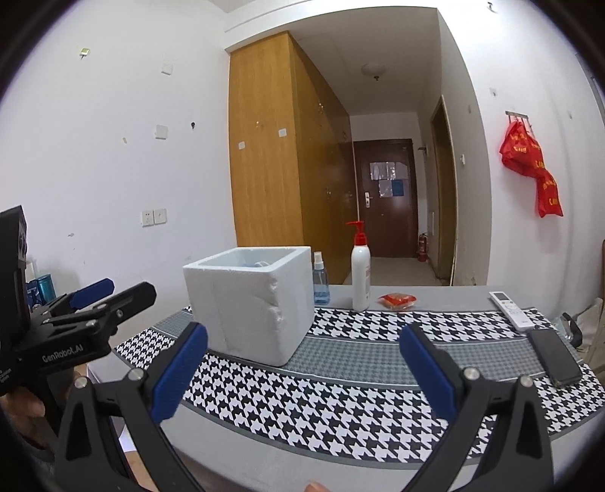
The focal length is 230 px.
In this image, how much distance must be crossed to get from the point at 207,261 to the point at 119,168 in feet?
3.319

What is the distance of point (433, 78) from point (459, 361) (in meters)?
2.699

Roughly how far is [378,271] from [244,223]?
6.983 ft

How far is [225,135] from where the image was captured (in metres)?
1.607

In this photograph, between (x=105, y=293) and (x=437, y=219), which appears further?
(x=437, y=219)

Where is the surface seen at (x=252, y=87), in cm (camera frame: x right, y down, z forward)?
(-40.2, -136.8, 146.4)

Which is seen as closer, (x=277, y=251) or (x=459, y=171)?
(x=277, y=251)

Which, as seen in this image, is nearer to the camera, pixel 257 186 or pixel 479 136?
pixel 479 136

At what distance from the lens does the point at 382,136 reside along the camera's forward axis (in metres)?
3.395

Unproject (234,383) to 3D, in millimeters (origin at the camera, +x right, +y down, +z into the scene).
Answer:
(-102, 187, 300)

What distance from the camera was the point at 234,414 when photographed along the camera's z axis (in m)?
0.237

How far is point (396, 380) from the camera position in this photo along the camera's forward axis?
0.897 feet

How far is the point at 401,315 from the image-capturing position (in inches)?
18.00

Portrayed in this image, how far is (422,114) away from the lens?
8.666 ft

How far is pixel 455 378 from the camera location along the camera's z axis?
6.2 cm

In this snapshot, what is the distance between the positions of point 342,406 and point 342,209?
271.5cm

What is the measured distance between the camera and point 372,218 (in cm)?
380.4

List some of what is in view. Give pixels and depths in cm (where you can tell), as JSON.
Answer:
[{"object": "remote", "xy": [510, 312]}, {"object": "red packet", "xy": [397, 300], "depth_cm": 48.4}, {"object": "dark phone", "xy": [554, 359]}, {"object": "red-pump white bottle", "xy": [360, 278], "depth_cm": 48.3}, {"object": "small blue spray bottle", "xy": [320, 280], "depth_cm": 55.5}]
